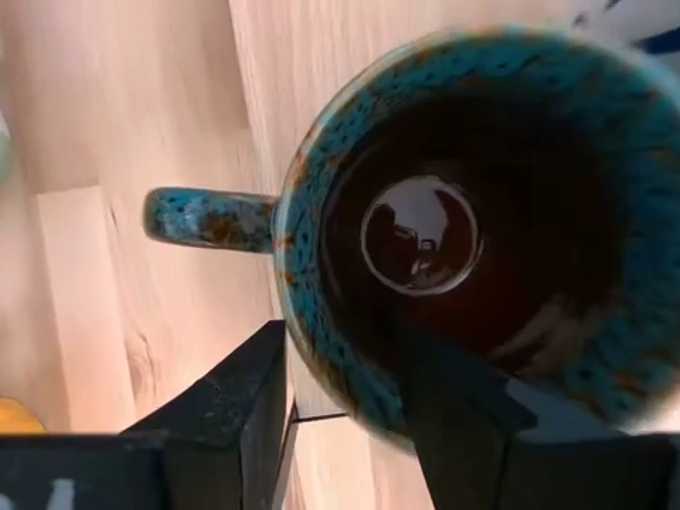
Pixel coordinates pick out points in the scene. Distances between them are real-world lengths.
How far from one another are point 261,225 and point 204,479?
0.257 feet

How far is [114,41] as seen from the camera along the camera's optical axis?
0.25 metres

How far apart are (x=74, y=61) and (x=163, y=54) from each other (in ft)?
0.17

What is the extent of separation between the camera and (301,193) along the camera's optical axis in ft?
0.35

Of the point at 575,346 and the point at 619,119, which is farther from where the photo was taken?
the point at 575,346

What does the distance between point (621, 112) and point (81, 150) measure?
0.26 m

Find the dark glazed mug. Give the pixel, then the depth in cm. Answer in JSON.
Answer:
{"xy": [519, 213], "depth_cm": 16.9}

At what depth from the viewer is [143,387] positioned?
265mm

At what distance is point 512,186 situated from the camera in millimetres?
164

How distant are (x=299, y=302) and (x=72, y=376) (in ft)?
0.74

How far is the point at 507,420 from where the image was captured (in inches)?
2.52

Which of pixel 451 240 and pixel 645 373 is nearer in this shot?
pixel 645 373

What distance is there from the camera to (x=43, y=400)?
266 millimetres

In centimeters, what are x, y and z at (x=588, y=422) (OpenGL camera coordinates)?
(3.3, -2.2, -6.4)

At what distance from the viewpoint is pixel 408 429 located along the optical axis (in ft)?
0.33

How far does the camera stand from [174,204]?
11.5 cm

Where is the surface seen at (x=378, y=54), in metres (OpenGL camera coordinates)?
(0.017, 0.089, -0.208)

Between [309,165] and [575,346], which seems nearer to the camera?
[309,165]
